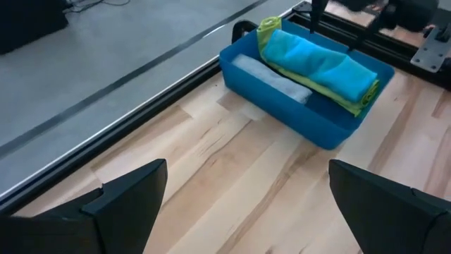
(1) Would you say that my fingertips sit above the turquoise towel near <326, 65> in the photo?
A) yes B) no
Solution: B
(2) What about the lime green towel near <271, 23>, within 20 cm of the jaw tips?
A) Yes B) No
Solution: B
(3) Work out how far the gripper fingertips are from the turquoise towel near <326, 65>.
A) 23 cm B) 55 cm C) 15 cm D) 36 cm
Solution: D
